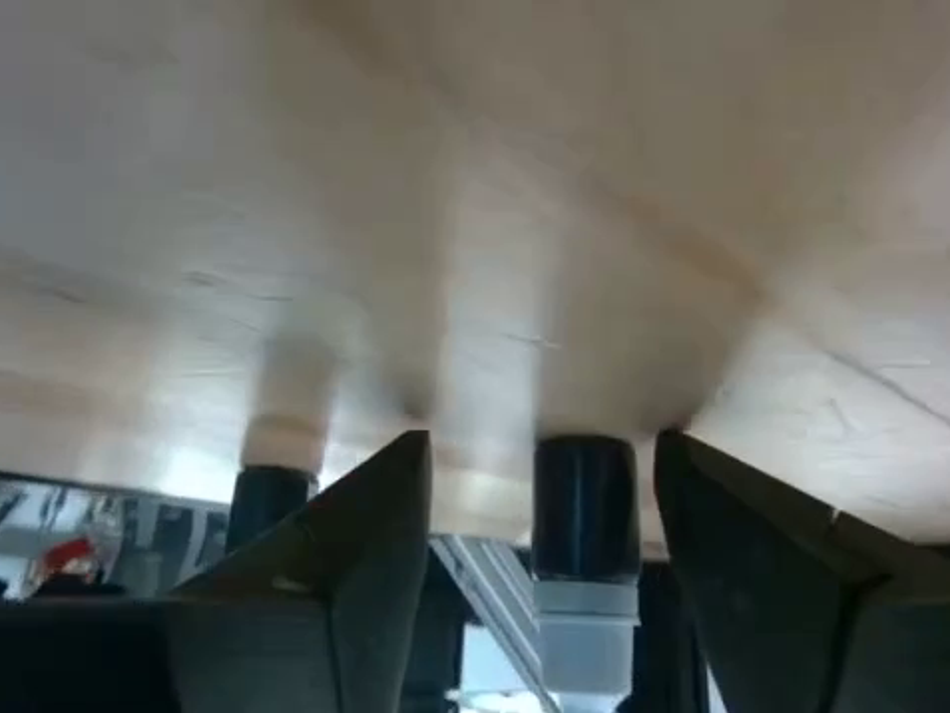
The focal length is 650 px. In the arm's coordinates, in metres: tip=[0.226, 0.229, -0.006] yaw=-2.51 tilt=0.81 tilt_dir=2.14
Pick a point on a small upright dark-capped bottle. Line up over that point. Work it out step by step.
Small upright dark-capped bottle: pixel (580, 522)
Where the gripper would land: (560, 467)
Offset right in the image ~ 0.004 m
Offset up in the image ~ -0.003 m
Image right, in the arm's axes = (cos(yaw), sin(yaw)) = (cos(-2.51), sin(-2.51)) = (-0.807, -0.590)
Image up, in the arm's axes = (-sin(yaw), cos(yaw)) = (0.590, -0.807)
Move = offset right * image right + offset up * image up = 0.004 * (-0.807, -0.590) + (-0.003) * (0.590, -0.807) = (-0.005, 0.000) m
New position = tip + move = (0.226, 0.229) + (-0.005, 0.000) = (0.221, 0.229) m
Distance to move = sqrt((-0.005)**2 + 0.000**2) = 0.005 m
Lined up already (within 0.02 m)? 0.005 < 0.02, so yes
